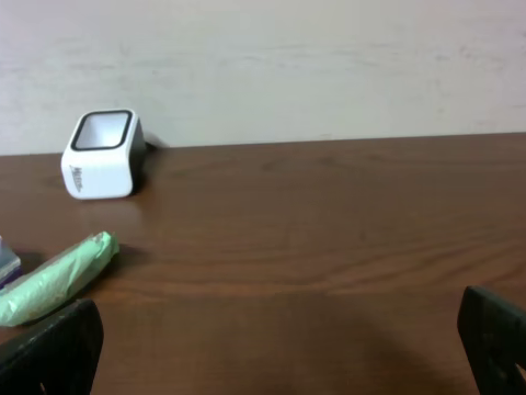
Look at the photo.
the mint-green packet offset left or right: Left by 0.192 metres.
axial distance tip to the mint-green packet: 0.156 metres.
